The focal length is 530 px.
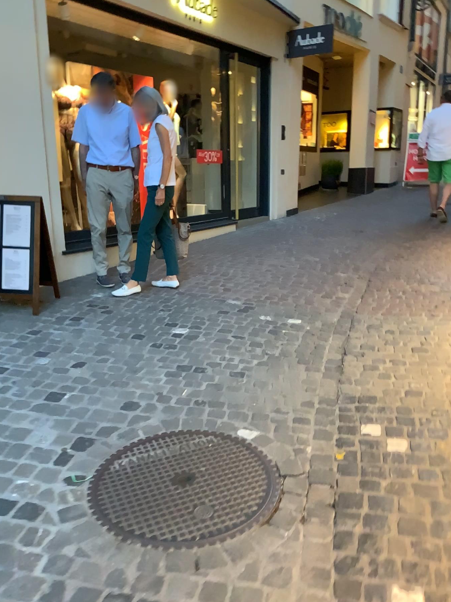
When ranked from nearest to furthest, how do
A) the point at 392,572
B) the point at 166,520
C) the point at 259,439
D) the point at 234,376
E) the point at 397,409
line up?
the point at 392,572
the point at 166,520
the point at 259,439
the point at 397,409
the point at 234,376

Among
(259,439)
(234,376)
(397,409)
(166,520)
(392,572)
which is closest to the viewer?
(392,572)

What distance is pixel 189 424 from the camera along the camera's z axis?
2.51 metres

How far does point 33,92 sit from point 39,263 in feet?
4.65

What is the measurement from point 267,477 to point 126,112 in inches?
141

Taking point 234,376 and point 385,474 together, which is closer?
point 385,474

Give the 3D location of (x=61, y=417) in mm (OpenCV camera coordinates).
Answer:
(-781, 551, 2548)

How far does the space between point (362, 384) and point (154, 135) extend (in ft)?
9.02

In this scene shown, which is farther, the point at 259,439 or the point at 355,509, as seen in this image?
the point at 259,439

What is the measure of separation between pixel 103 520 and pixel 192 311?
230 centimetres

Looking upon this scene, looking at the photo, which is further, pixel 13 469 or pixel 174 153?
pixel 174 153

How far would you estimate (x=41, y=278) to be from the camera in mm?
4031

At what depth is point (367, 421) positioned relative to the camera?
2.47m

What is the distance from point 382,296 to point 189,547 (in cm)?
308

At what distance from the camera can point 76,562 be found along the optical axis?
1.68m

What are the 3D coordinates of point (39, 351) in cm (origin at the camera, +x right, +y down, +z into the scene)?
(-115, 31, 328)

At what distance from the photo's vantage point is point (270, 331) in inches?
144

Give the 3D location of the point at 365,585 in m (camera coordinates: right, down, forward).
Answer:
(0.41, 0.83, 1.58)

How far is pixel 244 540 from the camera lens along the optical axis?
1779 mm

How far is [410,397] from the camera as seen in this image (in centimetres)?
267

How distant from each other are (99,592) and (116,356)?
5.74ft

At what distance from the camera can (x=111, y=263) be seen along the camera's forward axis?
4784mm

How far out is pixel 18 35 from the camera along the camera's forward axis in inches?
163
